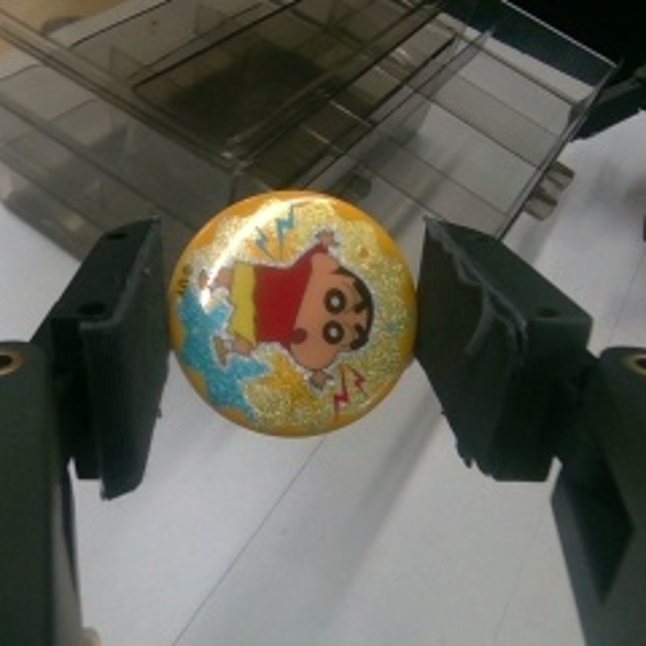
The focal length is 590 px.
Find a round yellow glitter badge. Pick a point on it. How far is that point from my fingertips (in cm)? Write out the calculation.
Where the fingertips would meet: pixel (279, 298), depth ≈ 10.8 cm
Round yellow glitter badge: pixel (292, 313), depth ≈ 9.0 cm
Forward = object depth − fingertip depth = 9.0 − 10.8 = -1.8 cm
Right of the fingertips ≈ 0.1 cm
Down from the fingertips ≈ 0.3 cm
Straight-line distance = √(forward² + right² + down²) = √((-1.8)² + 0.1² + 0.3²) = 1.8 cm
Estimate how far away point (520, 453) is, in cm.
7.6
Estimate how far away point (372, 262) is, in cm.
9.2
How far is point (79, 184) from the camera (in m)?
0.236
